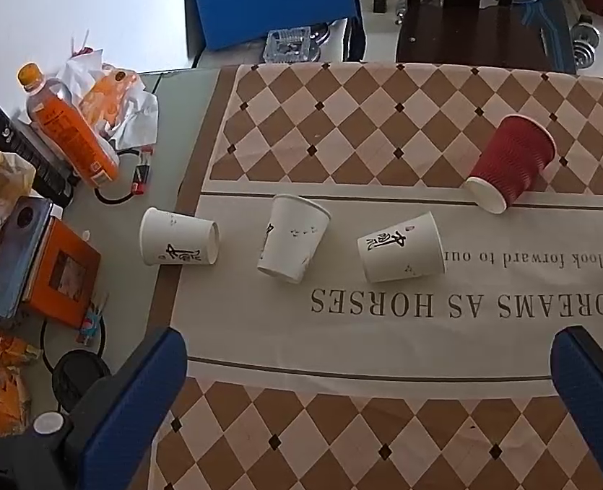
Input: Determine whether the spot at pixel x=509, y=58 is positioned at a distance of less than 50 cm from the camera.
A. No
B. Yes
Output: A.
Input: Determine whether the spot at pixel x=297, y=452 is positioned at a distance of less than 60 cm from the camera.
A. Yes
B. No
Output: A.
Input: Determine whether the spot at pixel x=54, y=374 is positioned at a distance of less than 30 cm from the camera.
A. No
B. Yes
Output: A.
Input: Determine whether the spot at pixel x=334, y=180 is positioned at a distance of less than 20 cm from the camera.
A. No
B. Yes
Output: A.
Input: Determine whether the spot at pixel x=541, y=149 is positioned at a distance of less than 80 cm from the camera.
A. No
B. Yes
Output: B.
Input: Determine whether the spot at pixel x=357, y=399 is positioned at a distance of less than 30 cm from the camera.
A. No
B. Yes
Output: A.
